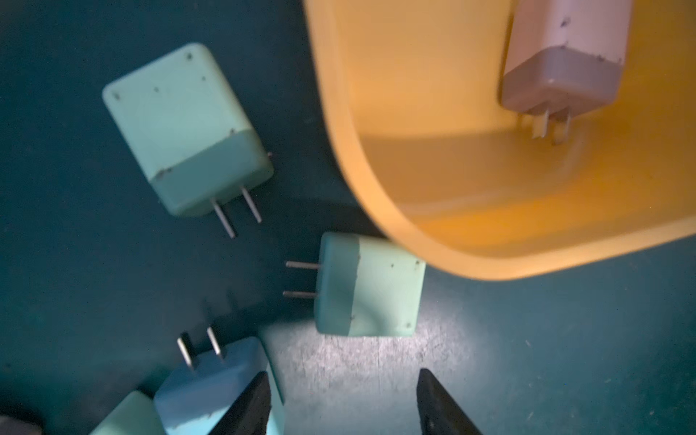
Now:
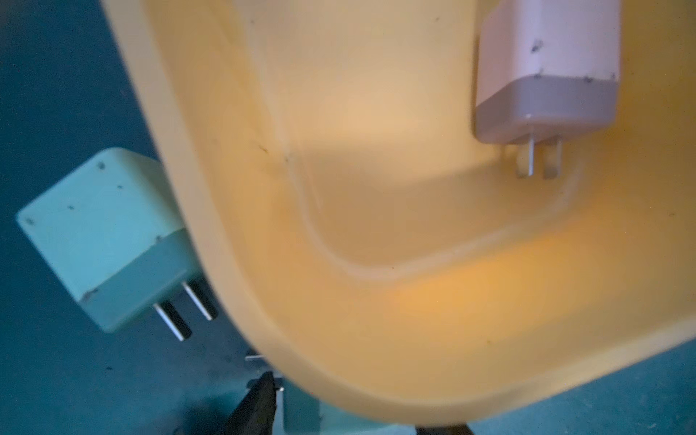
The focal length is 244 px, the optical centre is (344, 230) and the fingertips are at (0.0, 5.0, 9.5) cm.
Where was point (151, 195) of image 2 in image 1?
[227, 93]
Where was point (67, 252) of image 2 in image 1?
[147, 130]
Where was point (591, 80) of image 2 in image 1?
[603, 60]
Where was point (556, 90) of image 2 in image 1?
[575, 63]
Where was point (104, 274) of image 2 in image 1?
[179, 156]
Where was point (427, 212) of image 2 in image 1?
[452, 163]
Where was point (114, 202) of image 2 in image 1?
[195, 92]
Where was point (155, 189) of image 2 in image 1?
[230, 90]
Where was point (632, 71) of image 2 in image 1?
[632, 64]
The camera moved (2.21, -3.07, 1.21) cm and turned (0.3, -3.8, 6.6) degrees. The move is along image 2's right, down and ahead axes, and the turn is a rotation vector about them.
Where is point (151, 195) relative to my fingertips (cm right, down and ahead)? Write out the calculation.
Match in image 1: (227, 93)
Lens distortion: small, but non-square pixels can throw off triangulation
Depth ≈ 8.0 cm
Right of the camera = (x - centre x) * depth / focal length = (151 - 344) * 8.0 / 244 = -6.3 cm
Down from the camera = (y - centre y) * depth / focal length = (195 - 230) * 8.0 / 244 = -1.1 cm
Offset = (right, down, depth) - fingertips = (-6.3, -1.1, 8.0) - (0.0, 5.0, 9.5) = (-6.3, -6.1, -1.5) cm
Would closing now pinch that exact spot? no
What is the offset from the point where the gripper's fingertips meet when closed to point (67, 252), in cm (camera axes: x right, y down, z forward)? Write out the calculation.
Match in image 1: (147, 130)
Lens distortion: small
Without the rotation = (147, 130) rotated by (-0.3, 3.8, -6.6) degrees = (163, 158)
Shift in x = 163 - 67 = 96 px
Pixels from centre = 163 - 344 = -181 px
Depth = (focal length * move right - pixels from centre * move ahead) / shift = (244 * 2.21 - (-181) * 1.21) / 96 = (539.24 - (-219.01)) / 96 = 758.25 / 96 = 7.9 cm
Right of the camera = (x - centre x) * depth / focal length = (67 - 344) * 7.9 / 244 = -9.0 cm
Down from the camera = (y - centre y) * depth / focal length = (252 - 230) * 7.9 / 244 = 0.7 cm
Offset = (right, down, depth) - fingertips = (-9.0, 0.7, 7.9) - (0.0, 5.0, 9.5) = (-9.0, -4.3, -1.6) cm
Would closing now pinch that exact spot? no
